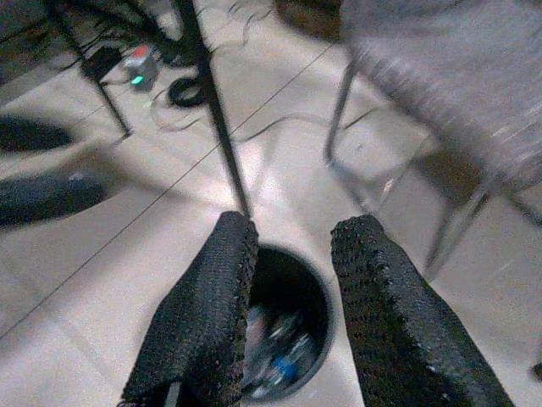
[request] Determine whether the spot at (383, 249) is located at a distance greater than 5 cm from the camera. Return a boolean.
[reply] True
